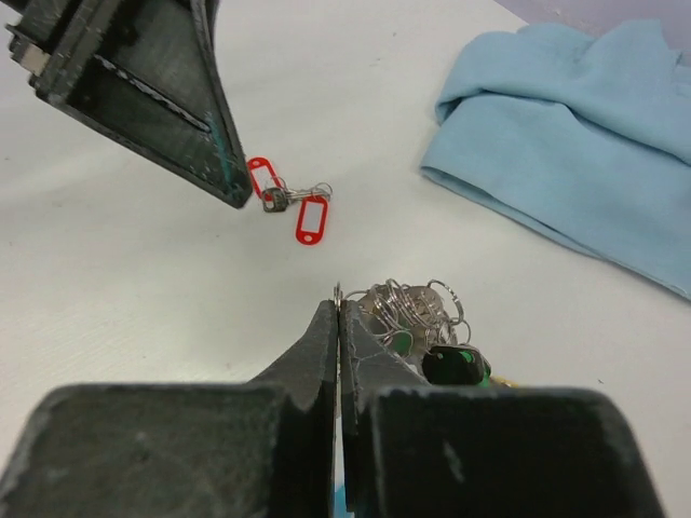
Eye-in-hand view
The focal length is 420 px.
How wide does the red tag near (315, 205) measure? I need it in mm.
23 mm
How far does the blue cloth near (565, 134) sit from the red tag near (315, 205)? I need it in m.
0.221 m
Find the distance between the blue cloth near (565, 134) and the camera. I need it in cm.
35.7 cm
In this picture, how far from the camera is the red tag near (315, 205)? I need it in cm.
35.1 cm
